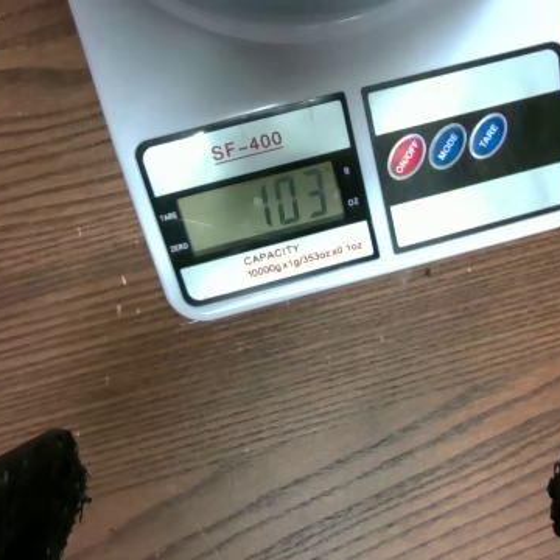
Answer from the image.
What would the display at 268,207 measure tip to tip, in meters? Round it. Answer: 0.05m
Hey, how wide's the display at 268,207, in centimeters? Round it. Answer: 2cm
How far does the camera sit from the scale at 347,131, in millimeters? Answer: 162mm
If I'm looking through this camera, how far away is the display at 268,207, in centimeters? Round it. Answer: 17cm
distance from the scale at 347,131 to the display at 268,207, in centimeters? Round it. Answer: 4cm
